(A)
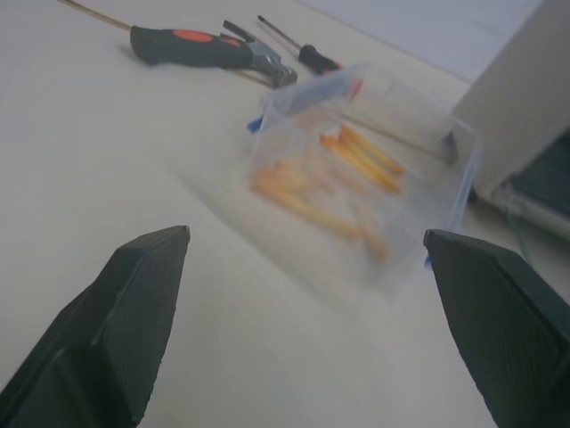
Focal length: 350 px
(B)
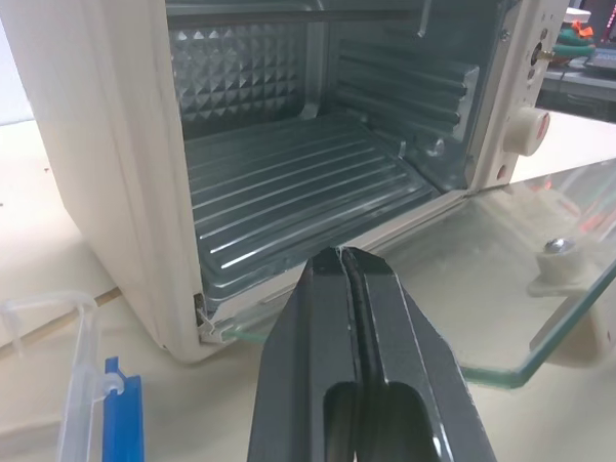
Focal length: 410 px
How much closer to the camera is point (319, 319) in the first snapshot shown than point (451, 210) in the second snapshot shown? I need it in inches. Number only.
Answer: 5.8
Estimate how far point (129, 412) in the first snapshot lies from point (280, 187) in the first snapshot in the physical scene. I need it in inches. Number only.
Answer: 6.8
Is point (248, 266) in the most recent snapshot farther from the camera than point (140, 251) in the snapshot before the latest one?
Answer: yes
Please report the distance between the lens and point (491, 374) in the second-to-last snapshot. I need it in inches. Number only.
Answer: 2.8
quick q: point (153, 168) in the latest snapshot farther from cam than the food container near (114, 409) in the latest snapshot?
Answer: no
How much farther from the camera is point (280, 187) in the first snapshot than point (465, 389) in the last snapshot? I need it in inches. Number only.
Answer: 6.4
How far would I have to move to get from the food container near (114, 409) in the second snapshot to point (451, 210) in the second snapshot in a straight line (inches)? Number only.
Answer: 10.3
